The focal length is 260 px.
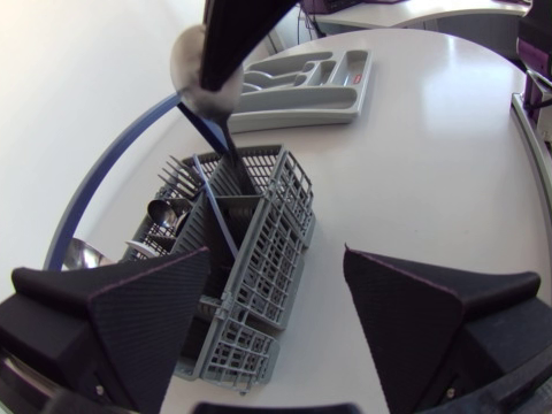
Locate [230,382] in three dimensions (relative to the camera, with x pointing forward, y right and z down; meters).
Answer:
(0.170, -0.035, 0.139)

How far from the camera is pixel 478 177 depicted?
25.4cm

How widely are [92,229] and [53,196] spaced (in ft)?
0.479

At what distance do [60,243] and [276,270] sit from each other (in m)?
0.169

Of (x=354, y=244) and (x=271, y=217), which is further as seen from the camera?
(x=354, y=244)

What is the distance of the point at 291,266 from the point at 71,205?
0.639 feet

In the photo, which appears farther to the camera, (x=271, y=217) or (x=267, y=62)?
(x=267, y=62)

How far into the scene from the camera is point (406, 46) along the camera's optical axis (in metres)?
0.527

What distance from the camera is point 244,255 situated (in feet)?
0.603

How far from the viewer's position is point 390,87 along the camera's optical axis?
43.6 centimetres

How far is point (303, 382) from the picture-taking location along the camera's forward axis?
8.28 inches

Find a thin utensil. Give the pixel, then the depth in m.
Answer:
[214, 201], 0.245 m

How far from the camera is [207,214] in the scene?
0.251 m

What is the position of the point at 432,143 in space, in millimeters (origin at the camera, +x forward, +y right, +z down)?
(318, 226, -88)

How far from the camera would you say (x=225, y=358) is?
0.159 meters

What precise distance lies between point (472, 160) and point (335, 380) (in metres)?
0.310

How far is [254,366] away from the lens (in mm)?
187

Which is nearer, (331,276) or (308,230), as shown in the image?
(331,276)
